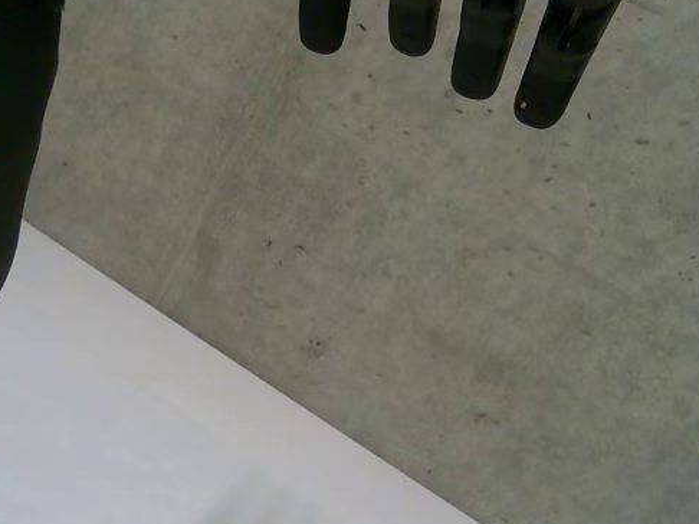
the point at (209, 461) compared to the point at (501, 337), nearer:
point at (209, 461)
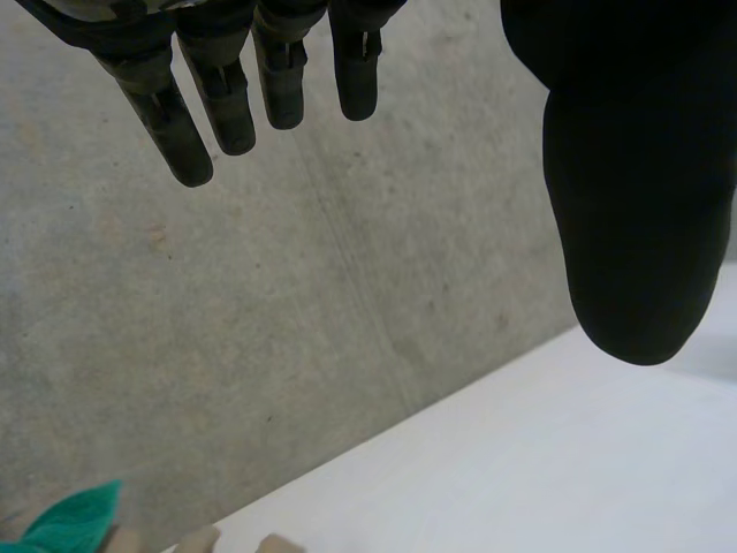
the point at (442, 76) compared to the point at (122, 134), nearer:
point at (122, 134)
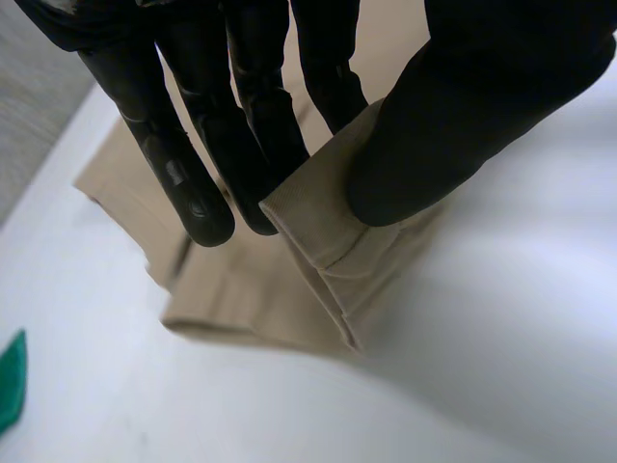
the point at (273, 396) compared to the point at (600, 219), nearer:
point at (600, 219)
